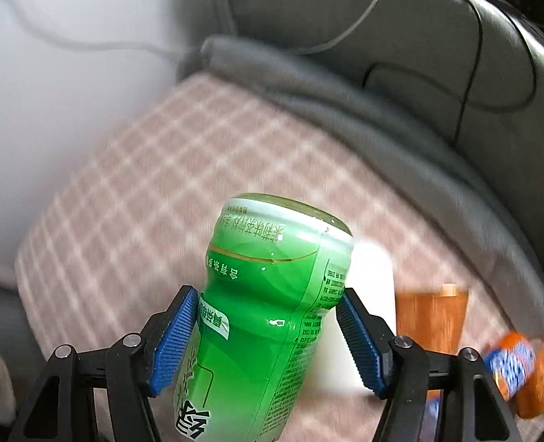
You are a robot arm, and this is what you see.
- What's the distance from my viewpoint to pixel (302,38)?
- Somewhere near 235 mm.
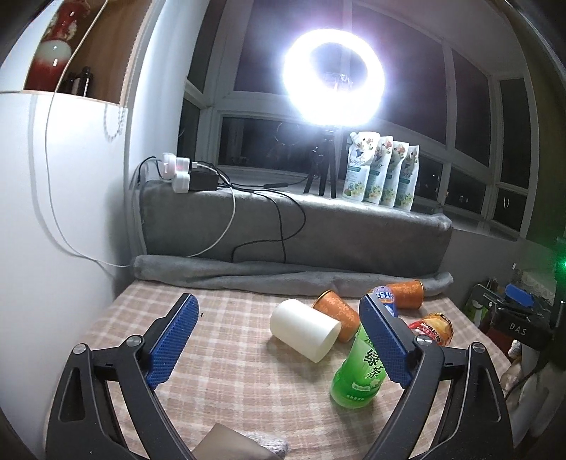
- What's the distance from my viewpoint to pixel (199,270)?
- Somewhere near 426 mm.
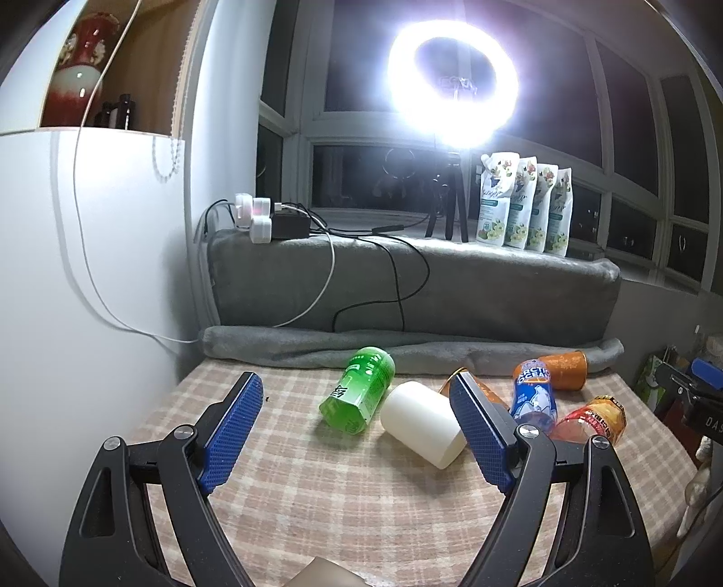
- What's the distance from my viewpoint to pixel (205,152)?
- Somewhere near 424 mm.
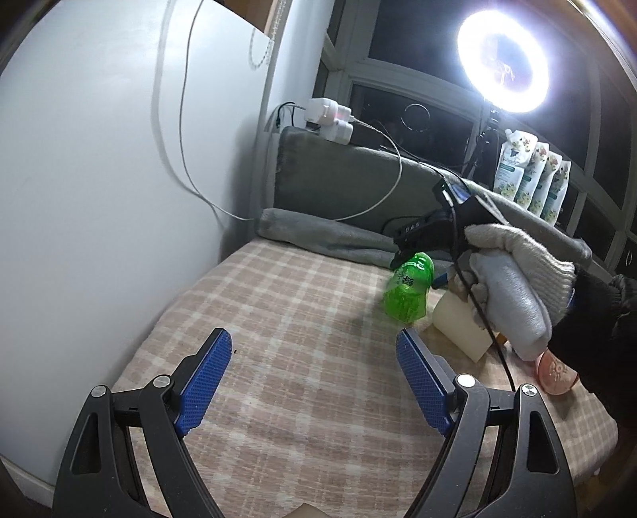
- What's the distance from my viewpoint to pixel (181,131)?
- Somewhere near 233 mm.
